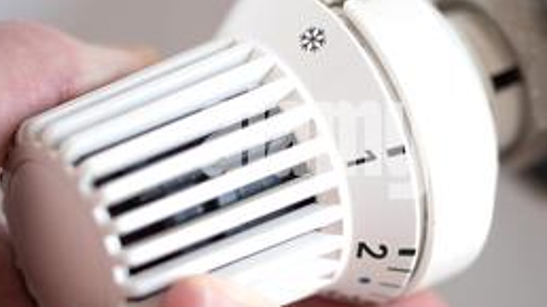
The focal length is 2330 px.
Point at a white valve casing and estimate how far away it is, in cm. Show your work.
Pixel: (266, 159)
Opposite edges: (15, 236), (482, 92)
Size in the image = sqrt((482 - 15)**2 + (236 - 92)**2) = 489 px
Physical size ~ 7.6 cm
Depth = focal length * physical size / size in the image = 2330 * 7.6 / 489 = 36.2 cm
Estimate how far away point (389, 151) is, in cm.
36.4
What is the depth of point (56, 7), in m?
0.422
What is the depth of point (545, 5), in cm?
40.5
